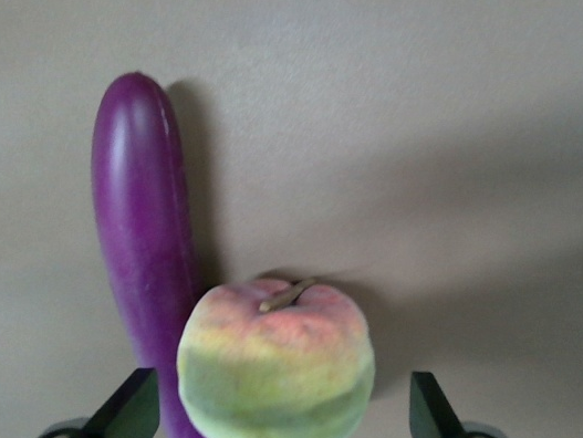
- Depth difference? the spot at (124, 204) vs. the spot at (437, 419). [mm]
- 65 millimeters
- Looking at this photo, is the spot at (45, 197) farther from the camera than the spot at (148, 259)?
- yes
